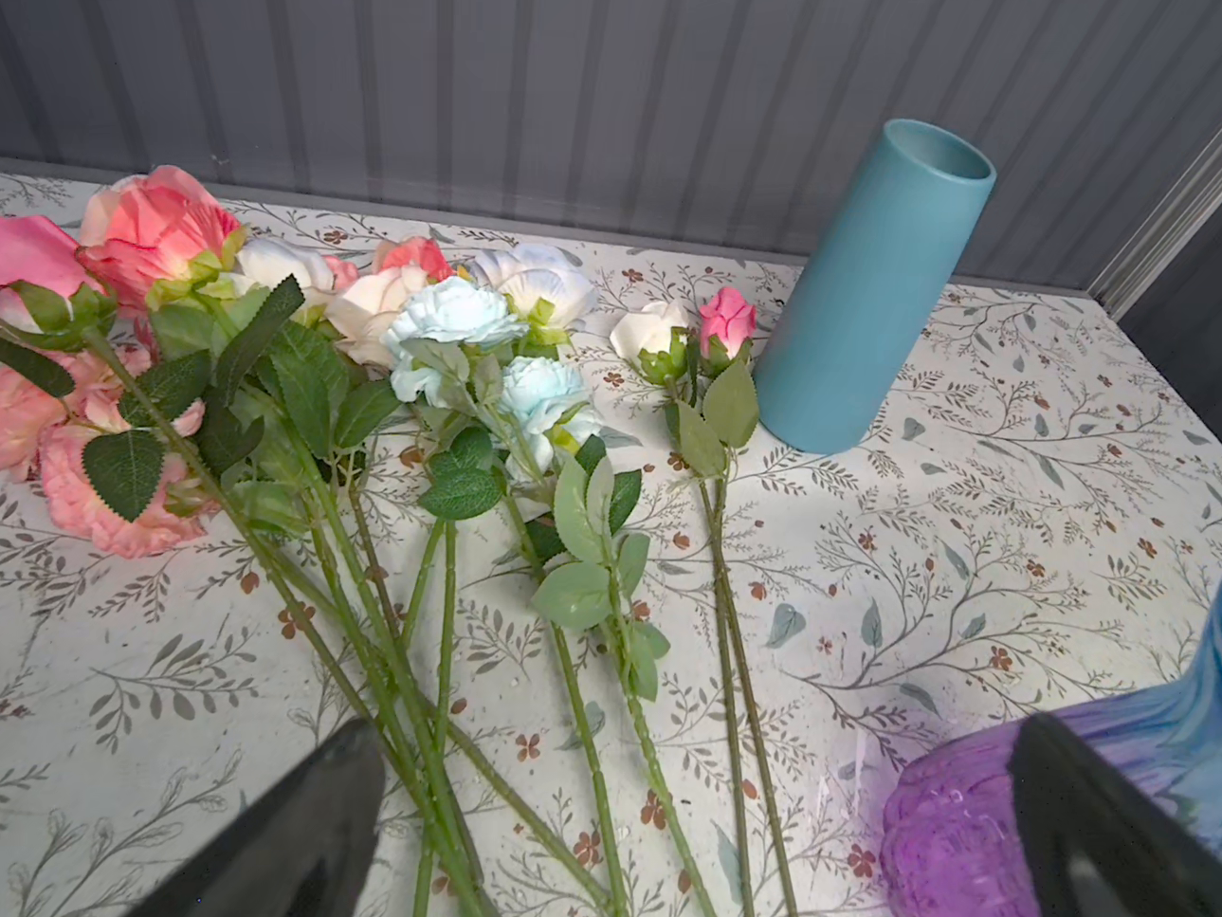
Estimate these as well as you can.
**Question:** Before I do anything, I need to know how wide the matte teal cylinder is. No need to be exact.
**Answer:** 8 centimetres.

**Question:** Pick the nearer of the pink ruffled bloom at (730, 318) and the matte teal cylinder.
**Answer:** The matte teal cylinder.

